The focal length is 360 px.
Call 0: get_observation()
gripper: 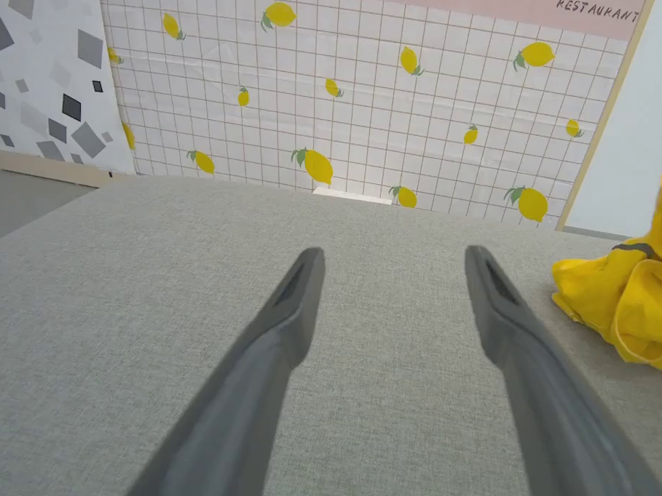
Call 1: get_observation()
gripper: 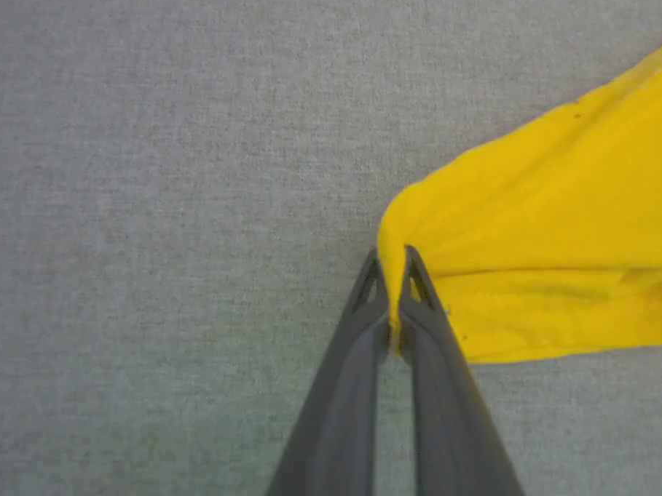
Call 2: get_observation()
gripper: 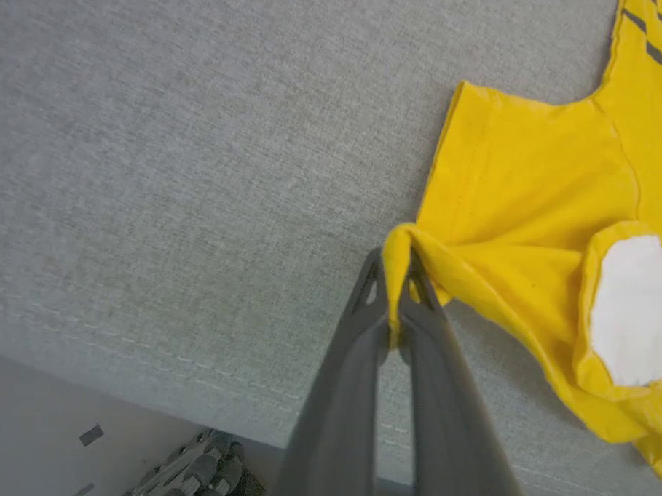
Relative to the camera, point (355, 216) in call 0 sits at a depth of 413 mm.
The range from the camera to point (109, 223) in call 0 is 382 mm.
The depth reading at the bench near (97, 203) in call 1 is 124 mm.
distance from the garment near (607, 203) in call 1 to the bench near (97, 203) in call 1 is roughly 182 mm
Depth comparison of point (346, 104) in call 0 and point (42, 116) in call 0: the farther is point (42, 116) in call 0.
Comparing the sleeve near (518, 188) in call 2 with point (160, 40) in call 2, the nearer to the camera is point (160, 40) in call 2.
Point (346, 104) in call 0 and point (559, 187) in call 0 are 582 mm apart.
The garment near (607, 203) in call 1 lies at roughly 123 mm from the camera.
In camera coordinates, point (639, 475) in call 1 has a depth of 101 mm.
